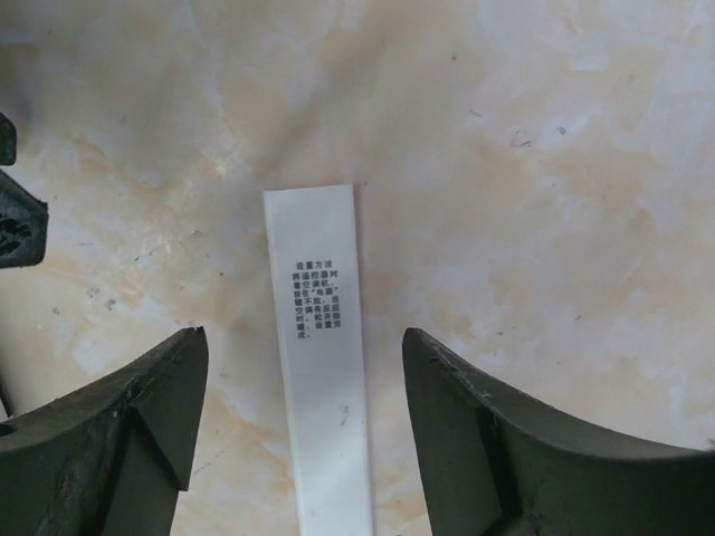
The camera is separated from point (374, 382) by 0.18 m.
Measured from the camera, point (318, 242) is 0.16 m away.
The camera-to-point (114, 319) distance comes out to 0.16 m.
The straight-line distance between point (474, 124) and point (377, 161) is 0.03 m.
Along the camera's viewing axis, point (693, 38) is 0.16 m out.
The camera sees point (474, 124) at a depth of 0.16 m.
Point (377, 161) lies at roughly 0.16 m from the camera.
